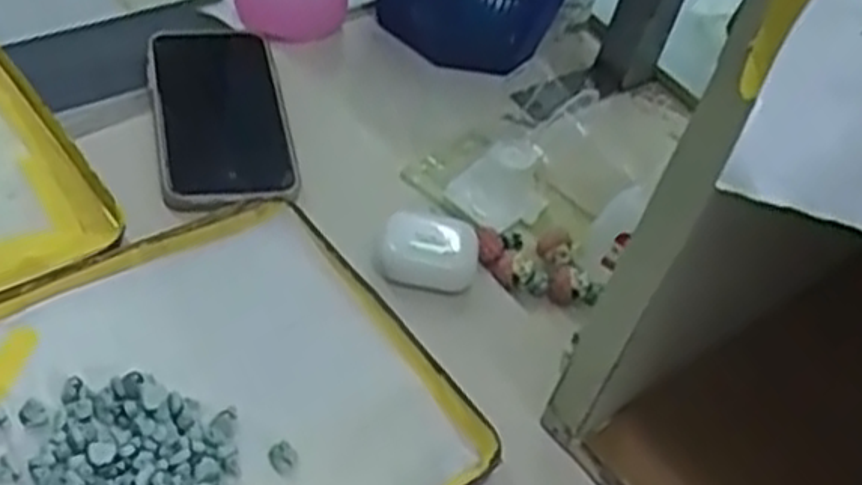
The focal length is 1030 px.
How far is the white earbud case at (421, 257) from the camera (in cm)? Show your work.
Edge pixels: (376, 252), (478, 252)
Real size parallel to the image plane ~ 5.6 cm
Size in the image = 478 - 376 = 102 px
Distance = focal length * real size / size in the image = 1030 * 5.6 / 102 = 56.5 cm
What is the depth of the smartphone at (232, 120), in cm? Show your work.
Edge pixels: (220, 29), (220, 207)
Real size parallel to the image plane ~ 10.7 cm
Size in the image = 207 - 29 = 178 px
Distance = focal length * real size / size in the image = 1030 * 10.7 / 178 = 61.9 cm
